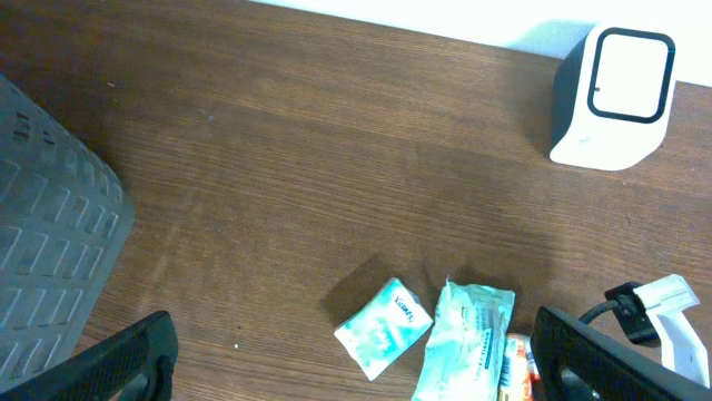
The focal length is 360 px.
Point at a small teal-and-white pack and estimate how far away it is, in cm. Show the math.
Pixel: (382, 330)
Edges: (351, 357), (416, 298)
Apparent size = sqrt((416 - 351)^2 + (357 - 298)^2) = 88 px
Real size ≈ 7.7 cm
Distance from the camera = focal length * real size / apparent size = 360 * 7.7 / 88 = 31.5 cm
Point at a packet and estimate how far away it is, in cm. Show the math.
Pixel: (473, 312)
Edges: (430, 339), (503, 352)
Apparent size = sqrt((503 - 430)^2 + (352 - 339)^2) = 74 px
Real size ≈ 6.4 cm
Distance from the camera = focal length * real size / apparent size = 360 * 6.4 / 74 = 31.1 cm
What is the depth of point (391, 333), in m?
0.317
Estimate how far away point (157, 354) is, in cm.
8.7
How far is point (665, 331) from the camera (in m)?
0.233
